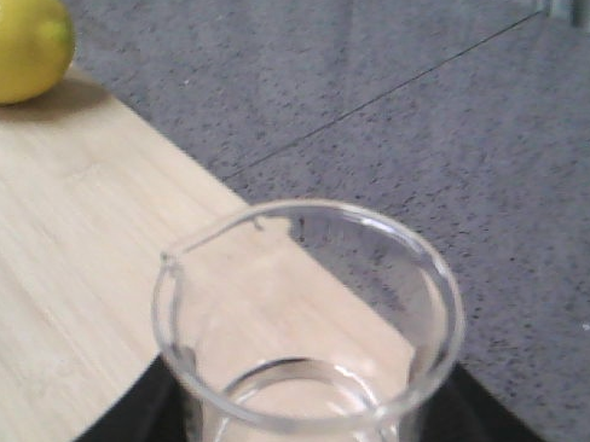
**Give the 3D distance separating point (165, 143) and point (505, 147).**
About 7.5 inches apart.

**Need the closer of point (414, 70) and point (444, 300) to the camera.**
point (444, 300)

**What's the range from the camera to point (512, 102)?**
Estimated at 14.7 inches.

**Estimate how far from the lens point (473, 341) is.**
Estimated at 9.4 inches.

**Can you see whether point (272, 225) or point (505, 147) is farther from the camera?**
Point (505, 147) is the more distant one.

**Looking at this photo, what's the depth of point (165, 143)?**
The depth is 11.9 inches.

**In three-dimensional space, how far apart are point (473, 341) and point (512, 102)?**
I get 7.7 inches.

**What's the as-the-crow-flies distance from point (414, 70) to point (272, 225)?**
My estimate is 12.7 inches.

